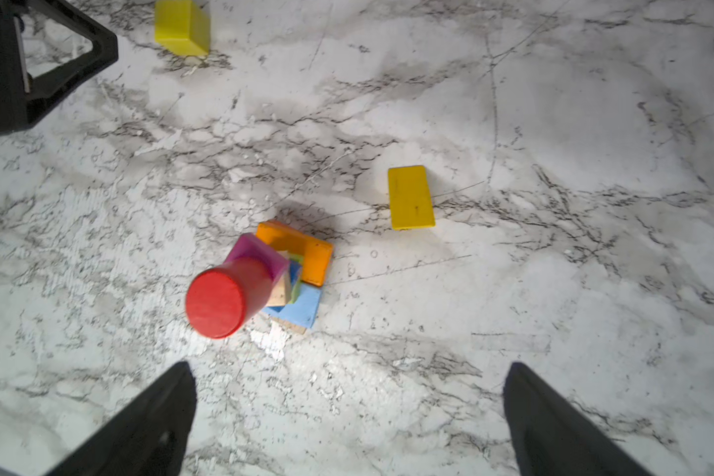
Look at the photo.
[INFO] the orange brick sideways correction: 6 cm left.
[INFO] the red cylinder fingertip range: 8 cm.
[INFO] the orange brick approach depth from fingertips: 15 cm.
